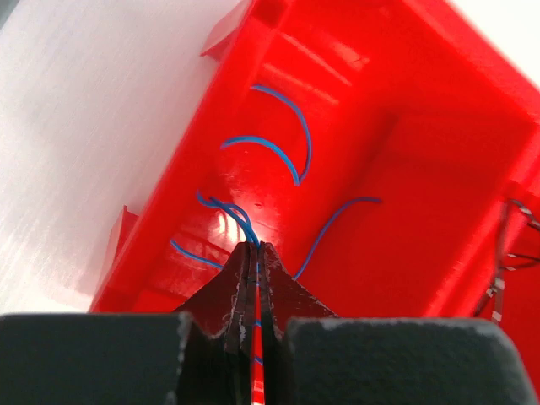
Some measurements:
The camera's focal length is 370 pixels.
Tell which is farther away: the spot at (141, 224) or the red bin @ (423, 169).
red bin @ (423, 169)

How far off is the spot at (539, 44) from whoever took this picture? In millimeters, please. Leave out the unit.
227

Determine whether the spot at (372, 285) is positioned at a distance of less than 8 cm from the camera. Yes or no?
no

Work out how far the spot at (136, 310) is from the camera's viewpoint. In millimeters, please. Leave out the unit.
106

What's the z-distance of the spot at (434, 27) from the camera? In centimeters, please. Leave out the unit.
11

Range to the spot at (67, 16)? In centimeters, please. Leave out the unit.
15

